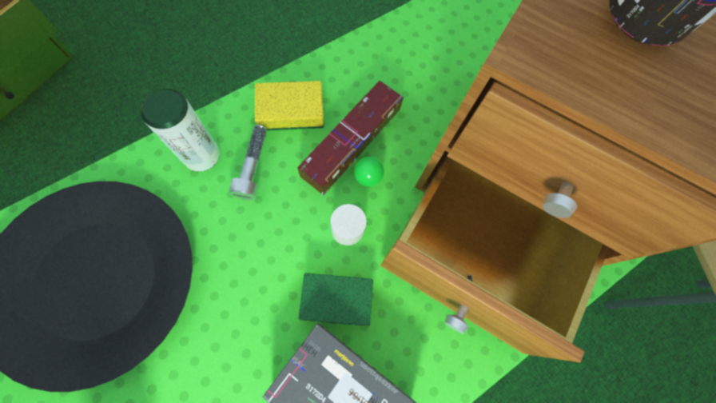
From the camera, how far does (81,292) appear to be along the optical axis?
0.492 m

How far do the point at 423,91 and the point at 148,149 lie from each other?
43.3cm

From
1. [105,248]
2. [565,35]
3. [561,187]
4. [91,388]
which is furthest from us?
[105,248]

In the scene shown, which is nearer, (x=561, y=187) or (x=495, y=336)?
(x=561, y=187)

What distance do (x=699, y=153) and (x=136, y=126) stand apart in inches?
66.32

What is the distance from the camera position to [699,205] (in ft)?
0.938

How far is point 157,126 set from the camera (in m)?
0.431

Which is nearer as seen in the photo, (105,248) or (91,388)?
(91,388)

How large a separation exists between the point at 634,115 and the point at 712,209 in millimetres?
89

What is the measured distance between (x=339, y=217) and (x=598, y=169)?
0.969ft

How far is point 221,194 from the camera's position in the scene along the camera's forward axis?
546 mm

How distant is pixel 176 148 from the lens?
1.572 ft

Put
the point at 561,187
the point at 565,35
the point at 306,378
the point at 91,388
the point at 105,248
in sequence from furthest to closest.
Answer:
the point at 105,248, the point at 91,388, the point at 306,378, the point at 561,187, the point at 565,35

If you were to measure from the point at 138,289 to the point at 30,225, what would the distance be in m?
0.168

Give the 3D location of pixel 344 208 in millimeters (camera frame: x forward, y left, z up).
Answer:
(505, 19, -9)

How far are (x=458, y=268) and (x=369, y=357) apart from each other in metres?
0.167

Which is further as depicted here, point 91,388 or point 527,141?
point 91,388

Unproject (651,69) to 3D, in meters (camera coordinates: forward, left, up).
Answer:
(0.306, -0.236, 0.106)

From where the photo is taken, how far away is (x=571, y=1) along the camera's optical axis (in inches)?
12.72

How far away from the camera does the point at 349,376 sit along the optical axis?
41.8 centimetres

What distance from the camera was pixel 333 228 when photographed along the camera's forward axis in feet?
1.628

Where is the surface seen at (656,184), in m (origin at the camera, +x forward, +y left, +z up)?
(0.291, -0.228, 0.013)

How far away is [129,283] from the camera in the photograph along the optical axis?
1.634 feet
